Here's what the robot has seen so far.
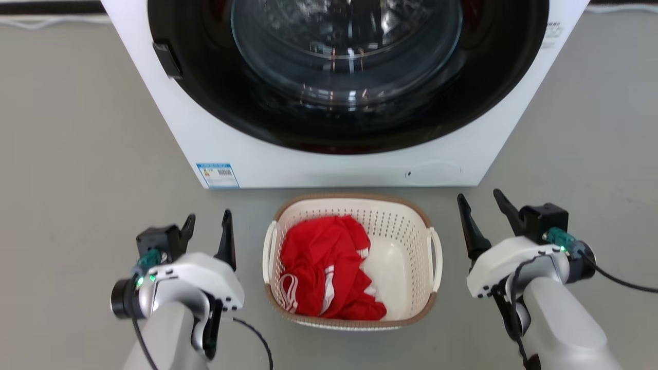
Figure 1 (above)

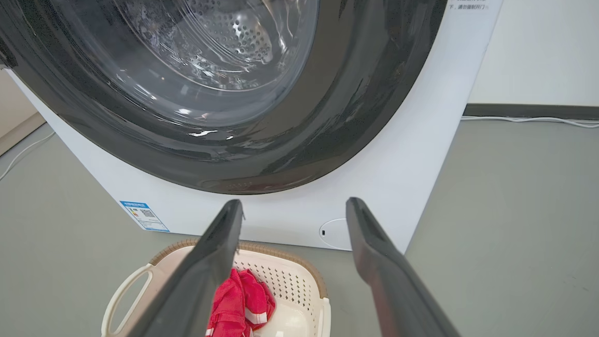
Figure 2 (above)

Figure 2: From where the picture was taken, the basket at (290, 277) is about 43.6 centimeters away.
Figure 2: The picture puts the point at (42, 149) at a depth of 105.2 centimeters.
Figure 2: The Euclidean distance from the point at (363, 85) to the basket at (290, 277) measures 33.1 centimeters.
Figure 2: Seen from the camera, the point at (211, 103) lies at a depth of 38.1 centimeters.
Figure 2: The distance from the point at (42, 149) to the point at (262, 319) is 126.7 centimeters.
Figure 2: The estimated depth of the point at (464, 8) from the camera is 24.7 centimeters.
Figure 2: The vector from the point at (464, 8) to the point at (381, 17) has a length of 8.4 centimeters.
